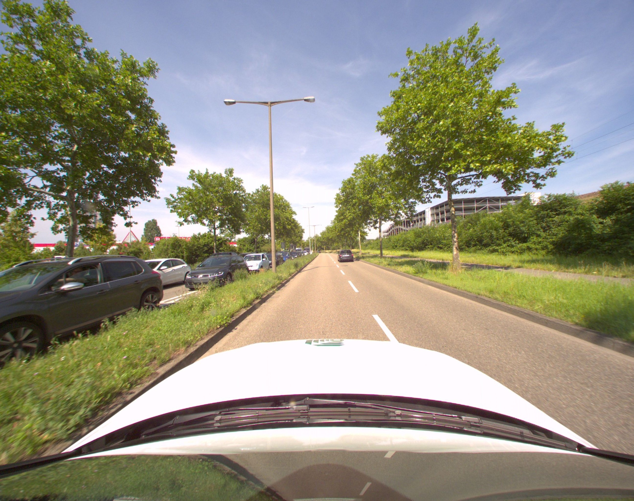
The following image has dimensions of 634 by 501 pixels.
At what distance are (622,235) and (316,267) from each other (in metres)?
19.0

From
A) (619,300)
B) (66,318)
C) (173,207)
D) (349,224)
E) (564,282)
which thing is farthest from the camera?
(349,224)

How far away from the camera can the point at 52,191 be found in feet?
36.4

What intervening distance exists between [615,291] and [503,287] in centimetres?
191

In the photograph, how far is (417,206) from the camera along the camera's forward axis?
2471 cm

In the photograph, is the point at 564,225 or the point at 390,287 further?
the point at 564,225

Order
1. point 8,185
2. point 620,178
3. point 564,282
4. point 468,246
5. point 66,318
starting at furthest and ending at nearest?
point 468,246, point 620,178, point 8,185, point 564,282, point 66,318

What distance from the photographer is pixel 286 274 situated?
1185 cm

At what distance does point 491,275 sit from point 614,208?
15.2m

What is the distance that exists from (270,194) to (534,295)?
11982 mm

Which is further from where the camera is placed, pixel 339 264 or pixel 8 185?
pixel 339 264

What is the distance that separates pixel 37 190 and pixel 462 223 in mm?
37038

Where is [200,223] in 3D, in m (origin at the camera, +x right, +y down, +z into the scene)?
(-11.51, -2.36, 22.52)

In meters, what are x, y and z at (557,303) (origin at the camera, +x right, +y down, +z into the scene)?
(4.90, 1.11, 4.92)

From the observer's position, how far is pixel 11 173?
8.18 meters

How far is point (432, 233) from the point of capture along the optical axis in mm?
37489

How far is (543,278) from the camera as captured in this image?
754 centimetres

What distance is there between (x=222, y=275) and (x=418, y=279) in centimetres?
861

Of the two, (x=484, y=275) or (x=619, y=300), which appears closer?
(x=619, y=300)

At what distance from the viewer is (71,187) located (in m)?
12.3

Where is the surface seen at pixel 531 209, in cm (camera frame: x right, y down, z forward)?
(1964, -370, 2216)

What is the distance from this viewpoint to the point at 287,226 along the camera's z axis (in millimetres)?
51535

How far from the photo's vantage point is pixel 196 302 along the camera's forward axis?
5.53 m
